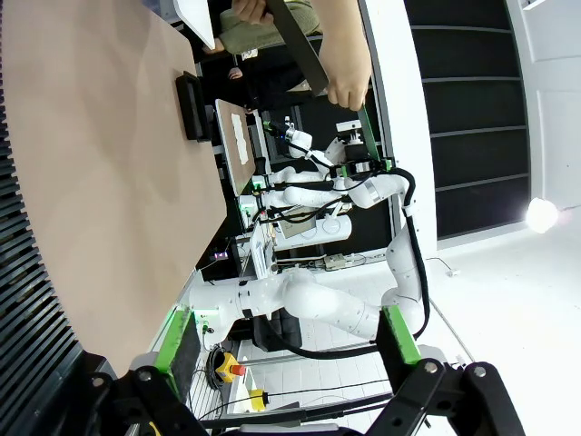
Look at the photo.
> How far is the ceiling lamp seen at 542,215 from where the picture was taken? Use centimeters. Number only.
237
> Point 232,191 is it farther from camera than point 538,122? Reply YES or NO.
NO
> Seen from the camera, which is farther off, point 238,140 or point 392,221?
point 392,221
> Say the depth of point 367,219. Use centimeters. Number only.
515
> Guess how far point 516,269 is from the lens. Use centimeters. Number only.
386
